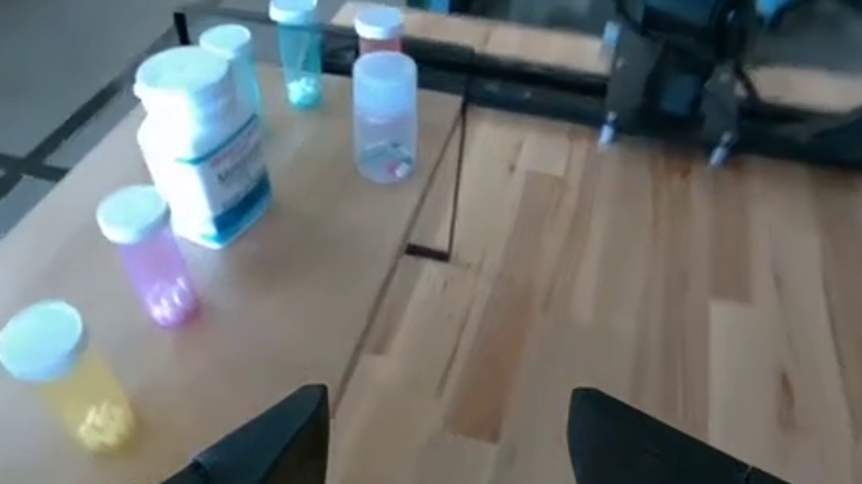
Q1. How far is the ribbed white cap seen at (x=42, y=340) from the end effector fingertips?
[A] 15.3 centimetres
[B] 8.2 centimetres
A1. [A]

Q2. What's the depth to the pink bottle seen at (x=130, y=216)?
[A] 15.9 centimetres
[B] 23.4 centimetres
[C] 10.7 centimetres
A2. [B]

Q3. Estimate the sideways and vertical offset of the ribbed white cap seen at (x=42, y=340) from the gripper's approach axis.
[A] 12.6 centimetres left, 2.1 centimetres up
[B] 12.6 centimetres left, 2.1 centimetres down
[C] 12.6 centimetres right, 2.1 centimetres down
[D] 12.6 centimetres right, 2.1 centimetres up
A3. [B]

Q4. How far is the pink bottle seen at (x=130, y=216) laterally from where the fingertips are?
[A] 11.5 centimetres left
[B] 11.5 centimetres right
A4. [A]

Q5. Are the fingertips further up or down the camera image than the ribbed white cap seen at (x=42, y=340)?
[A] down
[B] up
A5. [A]

